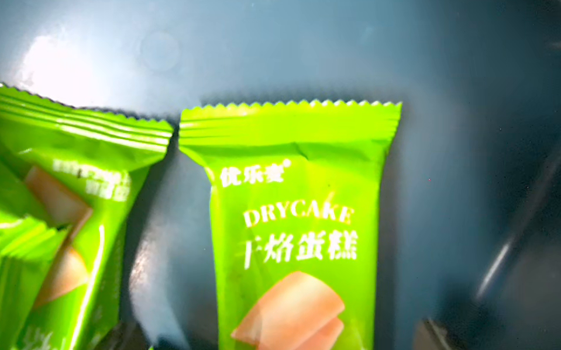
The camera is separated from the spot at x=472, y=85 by 5 inches.
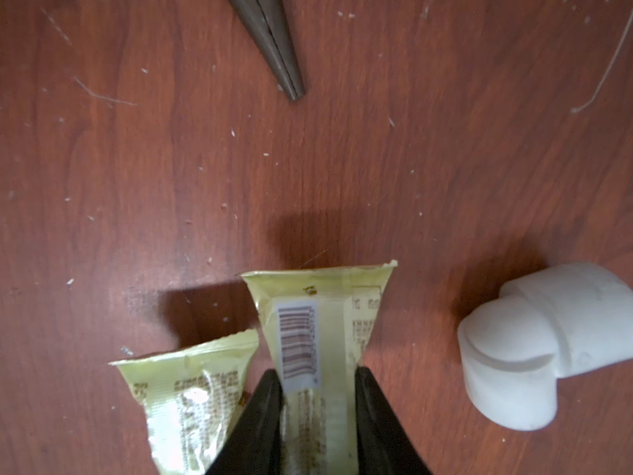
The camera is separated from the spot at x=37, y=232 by 4 inches.
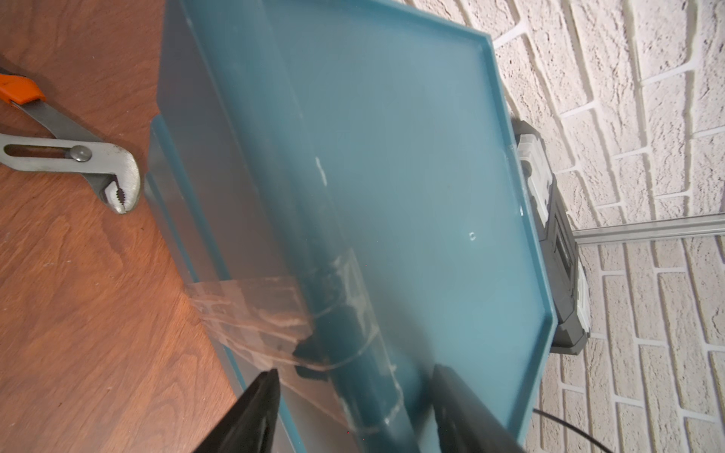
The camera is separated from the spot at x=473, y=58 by 6 inches.
